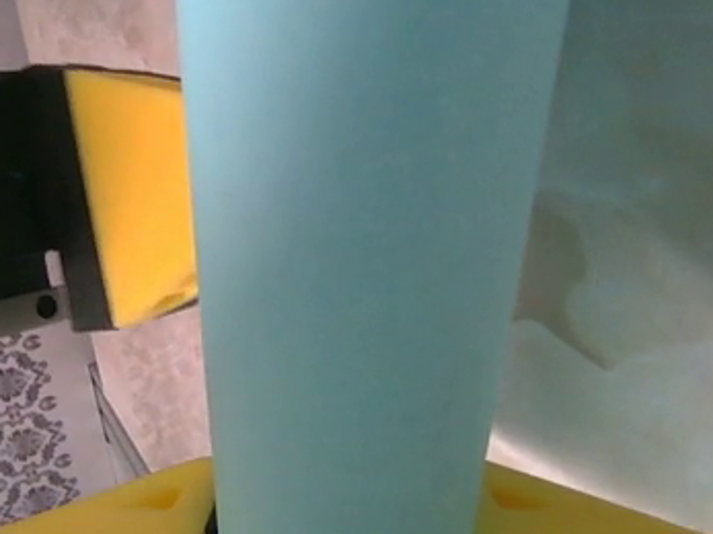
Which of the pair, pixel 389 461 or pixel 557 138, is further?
pixel 557 138

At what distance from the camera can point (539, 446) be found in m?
0.159

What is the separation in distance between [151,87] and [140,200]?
2.4 centimetres

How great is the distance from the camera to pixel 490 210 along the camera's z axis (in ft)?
0.182

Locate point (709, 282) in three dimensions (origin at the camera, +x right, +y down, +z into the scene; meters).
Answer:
(0.048, 0.002, 0.113)

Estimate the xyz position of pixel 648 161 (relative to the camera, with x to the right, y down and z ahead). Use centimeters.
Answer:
(4.1, -1.5, 11.5)

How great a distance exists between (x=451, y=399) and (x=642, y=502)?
0.299 feet

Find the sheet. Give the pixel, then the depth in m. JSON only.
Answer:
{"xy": [374, 99], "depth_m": 0.050}

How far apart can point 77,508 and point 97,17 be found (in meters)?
0.331

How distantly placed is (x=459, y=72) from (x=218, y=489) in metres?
0.044

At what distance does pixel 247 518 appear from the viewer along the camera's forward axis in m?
0.070

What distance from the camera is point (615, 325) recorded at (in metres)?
0.131

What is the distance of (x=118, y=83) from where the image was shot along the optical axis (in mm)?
163

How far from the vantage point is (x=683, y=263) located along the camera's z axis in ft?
0.378

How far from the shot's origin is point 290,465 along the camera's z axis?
6.4 centimetres

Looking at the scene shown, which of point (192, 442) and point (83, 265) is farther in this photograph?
point (192, 442)

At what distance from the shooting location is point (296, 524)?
0.218 ft

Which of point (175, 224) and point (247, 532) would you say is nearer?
point (247, 532)
